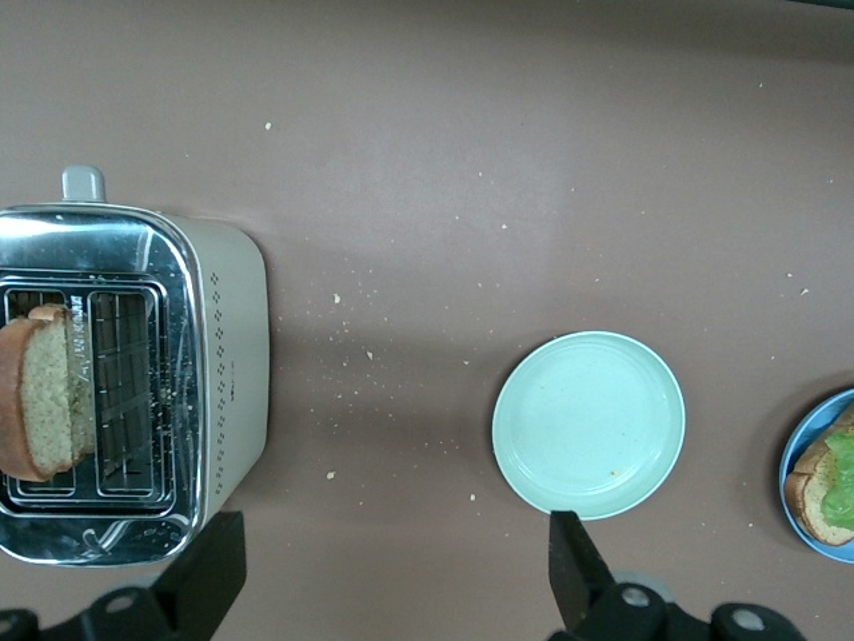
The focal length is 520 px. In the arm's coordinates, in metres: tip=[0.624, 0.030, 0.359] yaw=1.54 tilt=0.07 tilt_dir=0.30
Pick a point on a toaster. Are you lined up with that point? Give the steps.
Toaster: pixel (162, 293)
Going straight down, the gripper lands at: (413, 332)
Error right in the picture ≈ -0.158 m
Error up in the picture ≈ 0.060 m
Picture right, in the arm's axes = (cos(yaw), sin(yaw)) = (cos(1.54), sin(1.54)) = (0.031, 1.000)
Picture up, in the arm's axes = (-sin(yaw), cos(yaw)) = (-1.000, 0.031)
Move = error right · picture right + error up · picture up = -0.158 · (0.031, 1.000) + 0.060 · (-1.000, 0.031) = (-0.065, -0.156) m
Goal = tip + move = (0.624, 0.030) + (-0.065, -0.156) = (0.559, -0.126) m
Distance to move = √((-0.065)² + (-0.156)²) = 0.169 m
Lined up (within 0.02 m)? 0.169 ≥ 0.02, so no
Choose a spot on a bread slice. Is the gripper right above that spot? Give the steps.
Bread slice: pixel (43, 444)
Going straight down, the gripper lands at: (413, 332)
Error right in the picture ≈ -0.222 m
Error up in the picture ≈ -0.027 m
Picture right, in the arm's axes = (cos(yaw), sin(yaw)) = (cos(1.54), sin(1.54)) = (0.031, 1.000)
Picture up, in the arm's axes = (-sin(yaw), cos(yaw)) = (-1.000, 0.031)
Move = error right · picture right + error up · picture up = -0.222 · (0.031, 1.000) + (-0.027) · (-1.000, 0.031) = (0.020, -0.223) m
Goal = tip + move = (0.624, 0.030) + (0.020, -0.223) = (0.644, -0.193) m
Distance to move = √(0.020² + (-0.223)²) = 0.224 m
Lined up (within 0.02 m)? 0.224 ≥ 0.02, so no
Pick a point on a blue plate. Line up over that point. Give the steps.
Blue plate: pixel (589, 421)
Going straight down, the gripper lands at: (413, 332)
Error right in the picture ≈ 0.182 m
Error up in the picture ≈ -0.097 m
Picture right, in the arm's axes = (cos(yaw), sin(yaw)) = (cos(1.54), sin(1.54)) = (0.031, 1.000)
Picture up, in the arm's axes = (-sin(yaw), cos(yaw)) = (-1.000, 0.031)
Move = error right · picture right + error up · picture up = 0.182 · (0.031, 1.000) + (-0.097) · (-1.000, 0.031) = (0.103, 0.179) m
Goal = tip + move = (0.624, 0.030) + (0.103, 0.179) = (0.727, 0.209) m
Distance to move = √(0.103² + 0.179²) = 0.207 m
Already lined up (within 0.02 m)? 0.207 ≥ 0.02, so no
